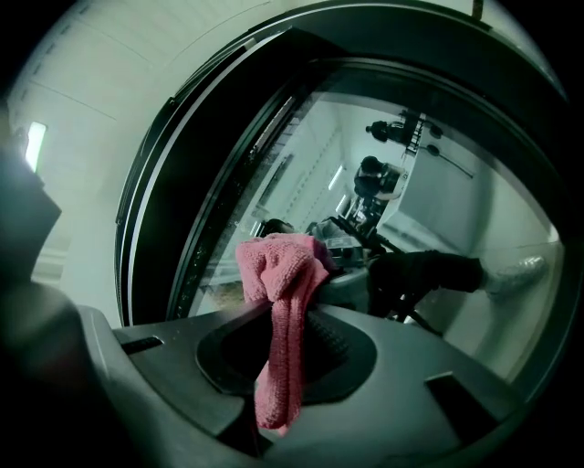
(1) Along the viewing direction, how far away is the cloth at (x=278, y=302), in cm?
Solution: The camera is 8.6 cm from the cloth at (x=278, y=302).
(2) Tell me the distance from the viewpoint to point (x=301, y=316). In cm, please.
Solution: Roughly 8.3 cm from the viewpoint.
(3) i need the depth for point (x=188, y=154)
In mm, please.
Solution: Close to 145 mm.
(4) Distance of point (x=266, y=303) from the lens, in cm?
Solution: That's 8.6 cm.
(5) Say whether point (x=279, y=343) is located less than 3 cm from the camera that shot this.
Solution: No
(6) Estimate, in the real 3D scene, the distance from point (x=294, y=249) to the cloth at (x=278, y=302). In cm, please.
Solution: Just about 3.8 cm.
